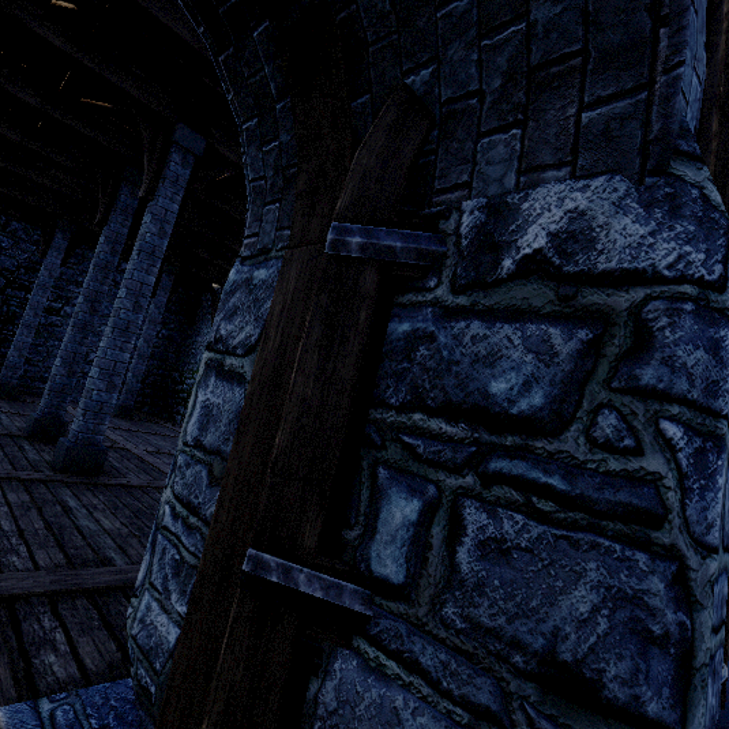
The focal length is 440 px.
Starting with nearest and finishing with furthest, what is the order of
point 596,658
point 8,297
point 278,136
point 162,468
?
1. point 596,658
2. point 278,136
3. point 162,468
4. point 8,297

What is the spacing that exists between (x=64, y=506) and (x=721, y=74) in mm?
5939

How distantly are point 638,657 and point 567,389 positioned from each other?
0.57 metres

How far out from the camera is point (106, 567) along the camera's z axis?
11.2ft

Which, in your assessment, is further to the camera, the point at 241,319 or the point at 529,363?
the point at 241,319

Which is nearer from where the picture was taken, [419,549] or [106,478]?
[419,549]

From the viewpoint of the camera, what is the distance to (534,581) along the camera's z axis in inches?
42.3

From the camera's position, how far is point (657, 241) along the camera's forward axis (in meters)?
1.08

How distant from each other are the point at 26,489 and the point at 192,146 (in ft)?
17.6

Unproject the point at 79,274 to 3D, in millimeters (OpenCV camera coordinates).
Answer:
(-10375, -3300, 15376)

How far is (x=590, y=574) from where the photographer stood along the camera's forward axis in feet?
3.30

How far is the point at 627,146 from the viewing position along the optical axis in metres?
1.17

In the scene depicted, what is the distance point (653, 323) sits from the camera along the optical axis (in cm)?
105

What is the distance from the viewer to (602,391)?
1072 mm

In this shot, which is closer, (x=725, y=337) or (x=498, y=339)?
(x=725, y=337)

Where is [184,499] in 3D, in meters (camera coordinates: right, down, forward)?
(-0.92, 0.68, 2.24)

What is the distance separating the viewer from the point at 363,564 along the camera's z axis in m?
1.41

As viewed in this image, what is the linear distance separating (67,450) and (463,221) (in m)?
6.41

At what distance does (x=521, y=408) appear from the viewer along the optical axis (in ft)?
3.92

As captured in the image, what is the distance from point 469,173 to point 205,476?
181cm

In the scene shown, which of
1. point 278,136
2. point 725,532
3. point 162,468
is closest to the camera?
point 725,532

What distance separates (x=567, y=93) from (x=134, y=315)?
6.52m

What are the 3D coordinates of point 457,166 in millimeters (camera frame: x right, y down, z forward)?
(330, -713, 1541)
